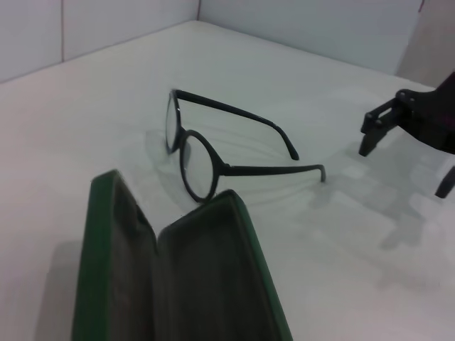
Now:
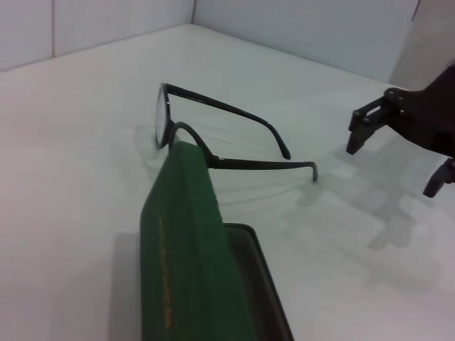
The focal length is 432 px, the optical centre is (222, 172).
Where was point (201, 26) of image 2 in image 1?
[206, 23]
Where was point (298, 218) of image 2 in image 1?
[309, 220]
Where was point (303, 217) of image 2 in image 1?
[314, 219]
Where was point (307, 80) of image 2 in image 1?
[314, 76]
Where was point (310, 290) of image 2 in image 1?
[323, 294]
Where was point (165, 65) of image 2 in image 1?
[172, 66]
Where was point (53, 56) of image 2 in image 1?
[63, 60]
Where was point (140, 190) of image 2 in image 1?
[152, 196]
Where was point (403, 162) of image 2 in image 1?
[412, 158]
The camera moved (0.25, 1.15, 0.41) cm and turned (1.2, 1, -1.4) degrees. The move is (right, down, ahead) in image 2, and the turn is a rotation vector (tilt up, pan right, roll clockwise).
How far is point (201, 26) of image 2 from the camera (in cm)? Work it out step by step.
Same point in image 1: (206, 23)
Lens distortion: small
Without the rotation = (206, 23) rotated by (-1.2, -1, 1.4) degrees = (202, 33)
Parallax in y = 33 − 26 = 7 px, too small to triangulate
Depth by eye ≈ 85.9 cm
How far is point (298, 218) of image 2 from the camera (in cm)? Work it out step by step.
Same point in image 1: (309, 220)
Lens distortion: small
Without the rotation = (309, 220) rotated by (-1.2, -1, 1.4) degrees = (300, 231)
Parallax in y = 231 − 218 = 13 px
Pixels from centre = 231 − 172 = 59 px
Depth = (focal length × move down − pixels from centre × move ahead) ÷ parallax = (432 × 1.15 − 59 × 0.41) ÷ 13 = (496.8 − 24.19) ÷ 13 = 472.61 ÷ 13 = 36.4 cm
